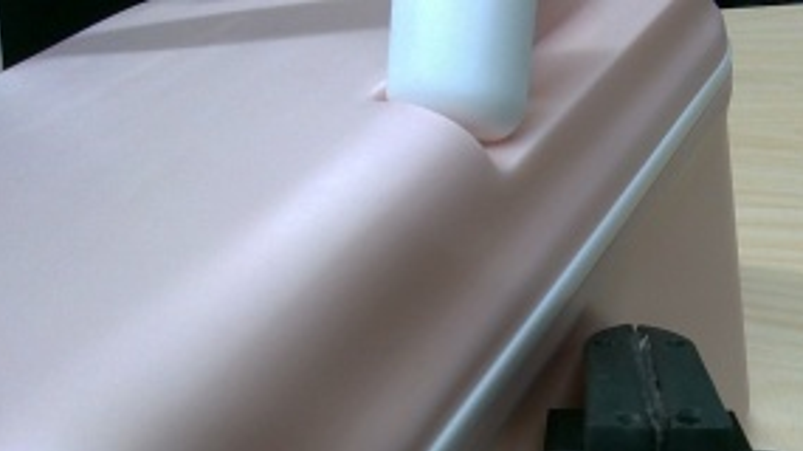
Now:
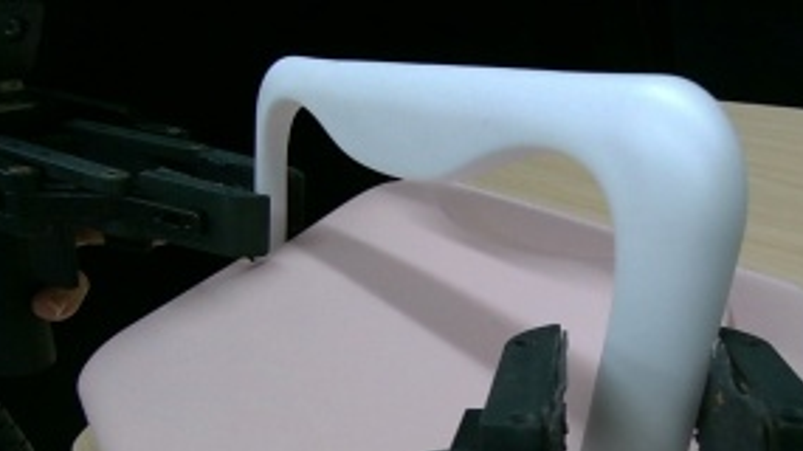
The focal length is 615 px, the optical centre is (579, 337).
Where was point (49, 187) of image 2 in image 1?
out of view
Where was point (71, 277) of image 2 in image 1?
out of view
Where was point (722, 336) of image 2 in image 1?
on the gripper
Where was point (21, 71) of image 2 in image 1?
out of view
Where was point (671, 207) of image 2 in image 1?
out of view
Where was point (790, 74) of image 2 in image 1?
hidden
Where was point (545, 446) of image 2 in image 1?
on the gripper
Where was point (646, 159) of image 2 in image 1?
out of view
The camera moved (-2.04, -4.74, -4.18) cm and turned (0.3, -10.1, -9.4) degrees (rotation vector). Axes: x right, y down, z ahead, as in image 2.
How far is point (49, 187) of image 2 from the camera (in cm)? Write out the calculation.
Match in image 1: out of view, so can't triangulate
Depth by eye ≈ 20.0 cm
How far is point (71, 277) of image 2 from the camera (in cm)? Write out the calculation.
Match in image 1: out of view, so can't triangulate
Depth by eye ≈ 23.4 cm
